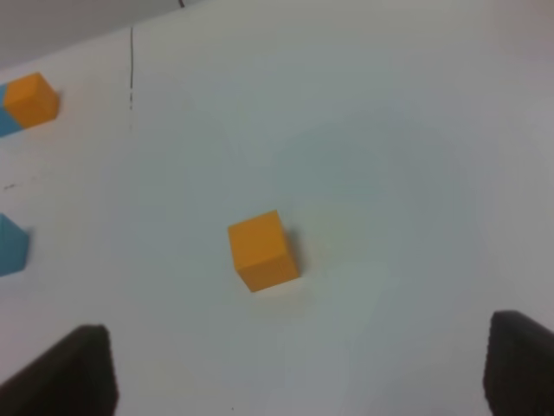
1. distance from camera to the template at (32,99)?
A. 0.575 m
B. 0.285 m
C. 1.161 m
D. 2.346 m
A
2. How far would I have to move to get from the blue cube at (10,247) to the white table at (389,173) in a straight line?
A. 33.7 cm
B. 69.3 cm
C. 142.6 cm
A
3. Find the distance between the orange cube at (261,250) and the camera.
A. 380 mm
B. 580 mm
A
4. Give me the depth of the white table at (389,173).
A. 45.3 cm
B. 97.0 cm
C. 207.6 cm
A
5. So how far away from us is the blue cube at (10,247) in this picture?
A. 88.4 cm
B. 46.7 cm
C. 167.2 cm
B
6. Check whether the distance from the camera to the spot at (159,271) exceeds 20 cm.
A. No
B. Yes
B
